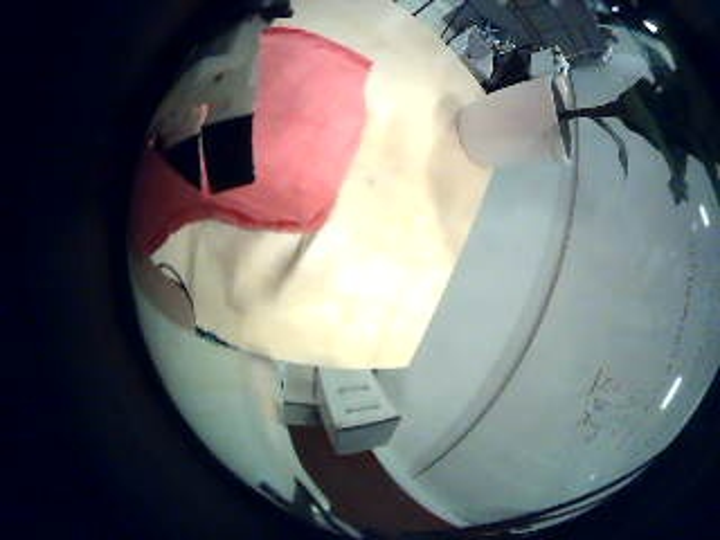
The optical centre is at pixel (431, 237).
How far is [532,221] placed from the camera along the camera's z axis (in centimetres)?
74.2

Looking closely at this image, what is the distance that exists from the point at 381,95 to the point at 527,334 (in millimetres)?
874

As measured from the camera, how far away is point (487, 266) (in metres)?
0.815

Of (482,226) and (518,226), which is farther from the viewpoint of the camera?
(482,226)

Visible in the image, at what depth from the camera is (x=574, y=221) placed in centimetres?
60.4

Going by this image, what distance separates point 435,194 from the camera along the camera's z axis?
0.334m

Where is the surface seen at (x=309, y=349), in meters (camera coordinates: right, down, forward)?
(-0.218, 0.199, 0.220)

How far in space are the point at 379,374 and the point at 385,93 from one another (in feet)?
4.847

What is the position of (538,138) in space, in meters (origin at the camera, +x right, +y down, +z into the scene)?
(0.180, -0.168, 0.229)

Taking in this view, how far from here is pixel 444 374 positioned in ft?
2.352

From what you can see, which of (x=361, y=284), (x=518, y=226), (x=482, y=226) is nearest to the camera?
(x=361, y=284)

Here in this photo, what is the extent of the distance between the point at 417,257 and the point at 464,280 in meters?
0.598

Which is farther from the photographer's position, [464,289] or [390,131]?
[464,289]

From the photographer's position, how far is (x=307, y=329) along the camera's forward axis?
217 millimetres

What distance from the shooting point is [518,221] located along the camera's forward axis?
78.9cm

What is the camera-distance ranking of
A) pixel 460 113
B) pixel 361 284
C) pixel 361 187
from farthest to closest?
1. pixel 460 113
2. pixel 361 284
3. pixel 361 187

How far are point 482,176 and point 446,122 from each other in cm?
16.6

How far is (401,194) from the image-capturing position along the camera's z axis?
0.289 meters

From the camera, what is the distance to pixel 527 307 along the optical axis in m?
0.625

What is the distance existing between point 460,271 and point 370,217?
724mm

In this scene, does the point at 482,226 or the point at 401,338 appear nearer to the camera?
the point at 401,338

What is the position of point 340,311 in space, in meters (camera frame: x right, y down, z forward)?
(-0.156, 0.126, 0.252)

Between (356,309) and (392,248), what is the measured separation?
128 mm
